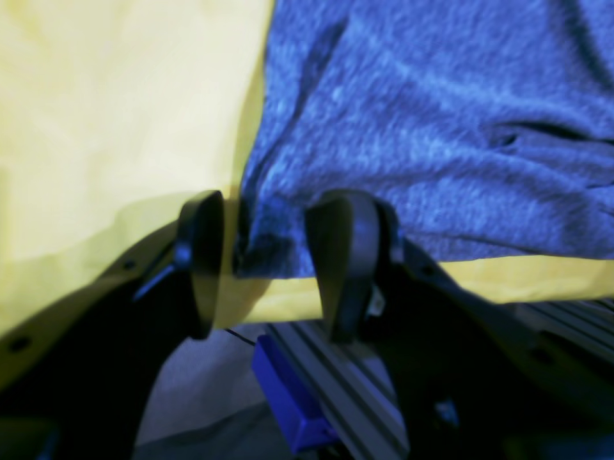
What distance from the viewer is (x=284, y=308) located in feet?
0.53

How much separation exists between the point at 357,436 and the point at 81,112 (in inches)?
13.98

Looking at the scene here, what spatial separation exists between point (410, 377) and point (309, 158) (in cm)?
8.8

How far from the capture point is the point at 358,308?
0.292 ft

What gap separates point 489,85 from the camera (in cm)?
18.1

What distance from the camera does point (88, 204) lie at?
115mm

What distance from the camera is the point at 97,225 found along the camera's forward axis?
0.12 m

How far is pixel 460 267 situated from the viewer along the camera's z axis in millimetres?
208

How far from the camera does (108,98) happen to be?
111 mm

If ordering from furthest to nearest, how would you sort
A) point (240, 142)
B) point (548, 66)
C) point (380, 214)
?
point (548, 66)
point (240, 142)
point (380, 214)

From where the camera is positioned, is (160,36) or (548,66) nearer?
(160,36)

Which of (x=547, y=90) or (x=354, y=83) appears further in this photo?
(x=547, y=90)

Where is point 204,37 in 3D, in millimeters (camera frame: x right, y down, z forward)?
(-36, -68, 121)

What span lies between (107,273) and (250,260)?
0.07 metres

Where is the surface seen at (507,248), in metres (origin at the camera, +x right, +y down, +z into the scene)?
(0.117, 0.011, 0.210)

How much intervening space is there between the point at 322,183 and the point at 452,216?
7.5 cm

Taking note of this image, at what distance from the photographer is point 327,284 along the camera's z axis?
0.325ft

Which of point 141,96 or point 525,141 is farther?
point 525,141

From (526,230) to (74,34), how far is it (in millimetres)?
225

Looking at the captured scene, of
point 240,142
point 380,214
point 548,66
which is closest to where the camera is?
point 380,214

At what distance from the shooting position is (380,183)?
0.515 feet

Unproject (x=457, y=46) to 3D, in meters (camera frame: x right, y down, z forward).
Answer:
(0.070, -0.086, 0.168)

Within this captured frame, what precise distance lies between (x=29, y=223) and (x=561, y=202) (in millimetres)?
250
